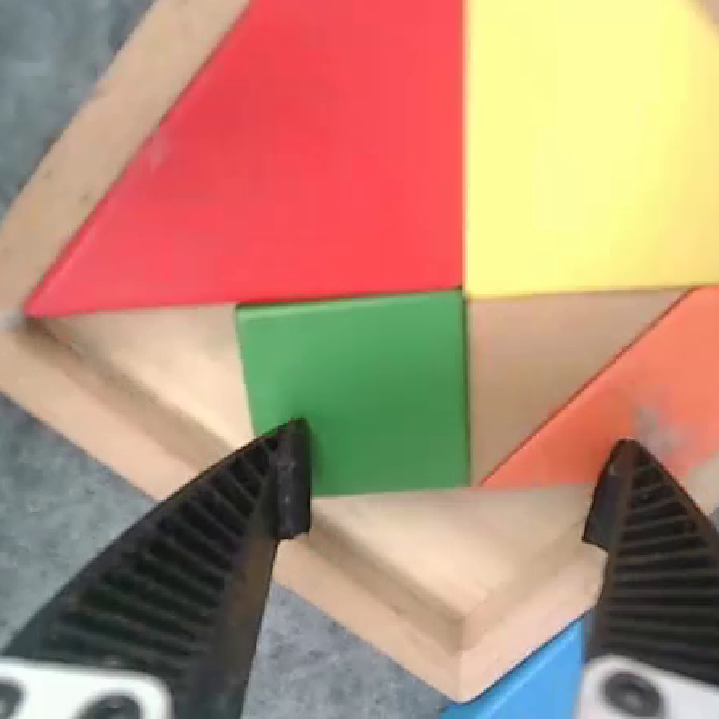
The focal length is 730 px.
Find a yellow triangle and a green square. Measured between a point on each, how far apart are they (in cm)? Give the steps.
Yellow triangle: at (626, 142), depth ≈ 11.0 cm
Green square: at (361, 391), depth ≈ 12.8 cm
Offset in the image plane ≈ 5.6 cm
Depth offset = 12.8 − 11.0 = 1.8 cm
Distance = √(offset in the image plane² + depth offset²) = √(5.6² + 1.8²) = 5.9 cm
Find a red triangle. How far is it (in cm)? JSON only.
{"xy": [287, 171], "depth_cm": 11.2}
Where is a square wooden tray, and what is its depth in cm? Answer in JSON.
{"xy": [143, 431], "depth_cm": 12.8}
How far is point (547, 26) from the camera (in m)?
0.105
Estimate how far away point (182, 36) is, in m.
0.106
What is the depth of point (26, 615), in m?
0.158
